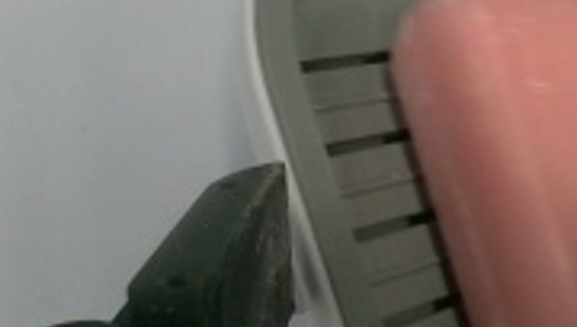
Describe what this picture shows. A dark gripper finger is next to a grey slotted tray holding a smooth pink object with rounded edges, on a pale surface.
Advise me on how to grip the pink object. Gently, by its sides, as it may be slippery.
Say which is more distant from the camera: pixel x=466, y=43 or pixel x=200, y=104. Pixel x=200, y=104 is more distant.
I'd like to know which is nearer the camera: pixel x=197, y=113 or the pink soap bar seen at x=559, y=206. The pink soap bar seen at x=559, y=206 is nearer.
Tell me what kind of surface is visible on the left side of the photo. A plain, pale grey-blue surface.
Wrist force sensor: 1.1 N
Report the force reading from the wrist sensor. 1.1 N
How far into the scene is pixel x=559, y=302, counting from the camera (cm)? It's about 10.5 centimeters away.
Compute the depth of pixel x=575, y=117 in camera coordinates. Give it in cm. The camera is 11.8 centimeters from pixel x=575, y=117.
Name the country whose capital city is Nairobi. Kenya
